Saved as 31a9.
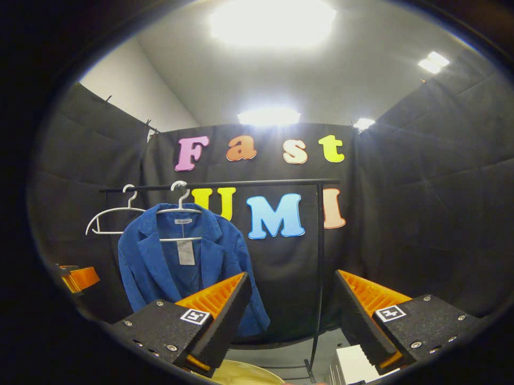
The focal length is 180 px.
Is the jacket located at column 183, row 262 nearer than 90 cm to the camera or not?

yes

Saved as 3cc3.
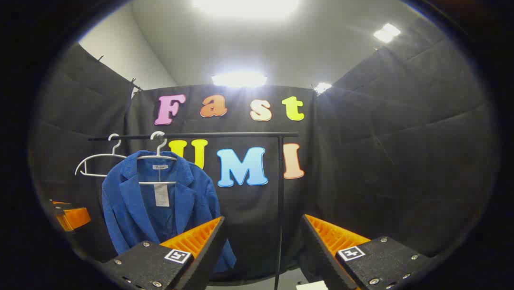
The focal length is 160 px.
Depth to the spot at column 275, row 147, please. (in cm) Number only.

126

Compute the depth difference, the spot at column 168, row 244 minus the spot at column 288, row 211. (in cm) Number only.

-105

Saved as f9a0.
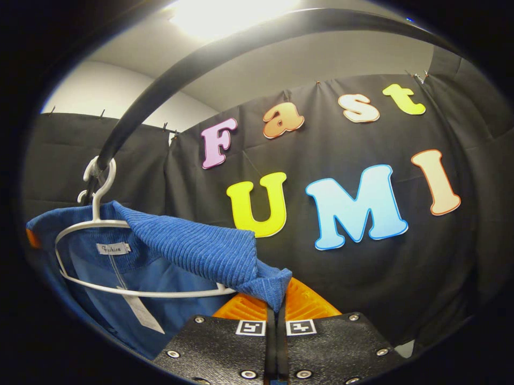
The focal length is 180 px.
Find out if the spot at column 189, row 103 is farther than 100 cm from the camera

yes

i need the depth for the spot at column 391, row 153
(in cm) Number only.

59

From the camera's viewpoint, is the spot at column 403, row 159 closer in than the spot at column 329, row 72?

yes

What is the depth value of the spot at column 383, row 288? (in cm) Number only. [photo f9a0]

45

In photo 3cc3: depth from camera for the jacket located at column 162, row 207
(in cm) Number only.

44

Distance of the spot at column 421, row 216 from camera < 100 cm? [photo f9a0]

yes

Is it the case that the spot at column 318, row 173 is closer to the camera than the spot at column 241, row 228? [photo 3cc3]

no

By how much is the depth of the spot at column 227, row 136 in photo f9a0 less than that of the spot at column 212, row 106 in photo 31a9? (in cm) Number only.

180

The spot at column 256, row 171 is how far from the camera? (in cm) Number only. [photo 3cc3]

117

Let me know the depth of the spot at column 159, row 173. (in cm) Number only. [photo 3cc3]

46

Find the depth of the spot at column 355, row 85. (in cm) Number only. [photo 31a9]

194

